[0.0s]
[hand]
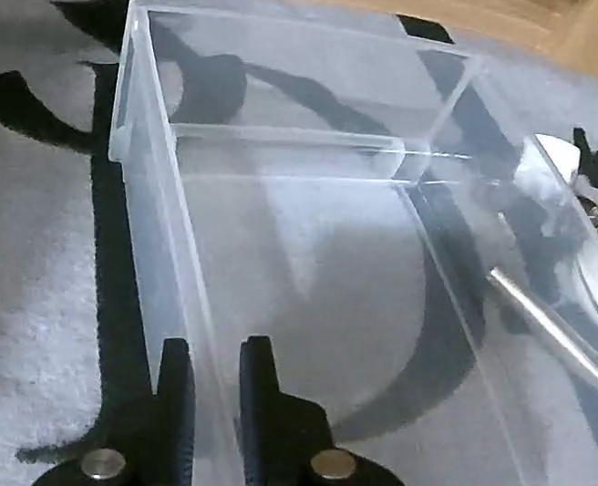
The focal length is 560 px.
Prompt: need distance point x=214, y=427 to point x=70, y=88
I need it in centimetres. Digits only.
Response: 20

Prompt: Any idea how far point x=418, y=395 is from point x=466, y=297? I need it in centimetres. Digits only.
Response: 6

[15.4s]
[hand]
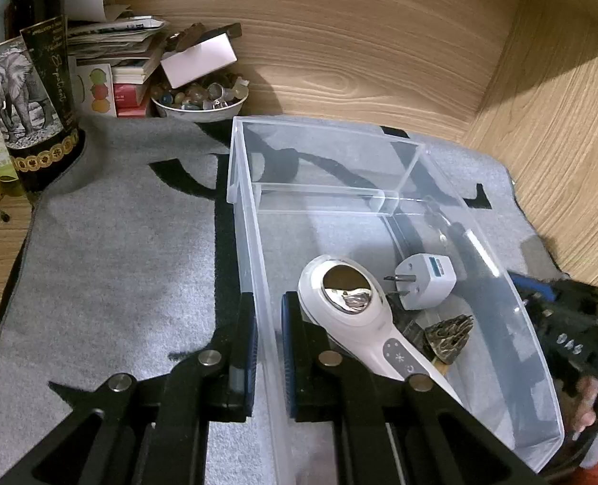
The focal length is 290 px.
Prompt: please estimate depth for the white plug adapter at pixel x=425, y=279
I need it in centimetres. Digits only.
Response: 18

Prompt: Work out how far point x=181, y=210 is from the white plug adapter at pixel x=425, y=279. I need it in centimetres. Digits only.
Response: 19

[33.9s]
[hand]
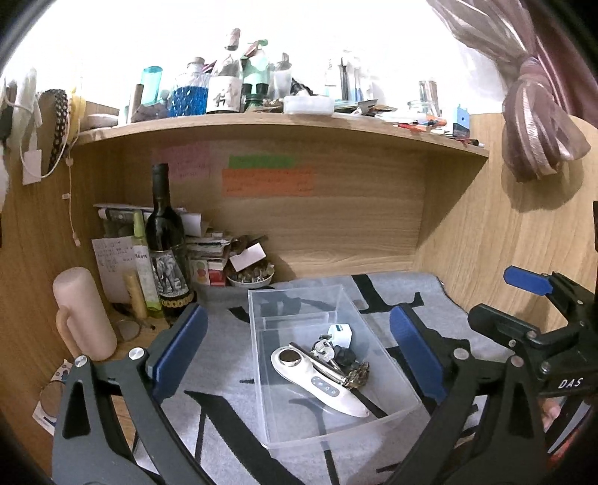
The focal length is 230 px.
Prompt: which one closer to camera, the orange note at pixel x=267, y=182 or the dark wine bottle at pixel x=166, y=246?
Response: dark wine bottle

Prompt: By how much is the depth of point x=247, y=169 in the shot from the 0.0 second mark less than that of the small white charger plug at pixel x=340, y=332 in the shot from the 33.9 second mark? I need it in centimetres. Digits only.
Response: 8

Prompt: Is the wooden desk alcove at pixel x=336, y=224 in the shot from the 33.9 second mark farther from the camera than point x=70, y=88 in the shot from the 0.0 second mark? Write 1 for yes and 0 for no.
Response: 1

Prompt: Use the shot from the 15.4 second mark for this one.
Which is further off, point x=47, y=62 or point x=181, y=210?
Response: point x=181, y=210

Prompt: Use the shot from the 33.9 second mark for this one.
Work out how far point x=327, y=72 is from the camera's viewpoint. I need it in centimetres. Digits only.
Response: 39

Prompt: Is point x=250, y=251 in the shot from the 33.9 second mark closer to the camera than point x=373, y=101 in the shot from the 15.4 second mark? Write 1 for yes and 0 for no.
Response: 0

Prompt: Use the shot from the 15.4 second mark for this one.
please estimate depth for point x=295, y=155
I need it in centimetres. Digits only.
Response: 21

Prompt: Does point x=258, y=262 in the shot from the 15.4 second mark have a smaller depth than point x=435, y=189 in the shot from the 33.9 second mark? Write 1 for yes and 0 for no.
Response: 1

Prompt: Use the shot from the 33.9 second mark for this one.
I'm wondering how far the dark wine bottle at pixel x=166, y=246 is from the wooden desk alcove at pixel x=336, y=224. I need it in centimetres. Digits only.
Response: 39

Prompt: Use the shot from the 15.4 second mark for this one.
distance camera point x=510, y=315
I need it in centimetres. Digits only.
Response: 15

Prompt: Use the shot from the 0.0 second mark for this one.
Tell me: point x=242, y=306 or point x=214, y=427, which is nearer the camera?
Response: point x=214, y=427

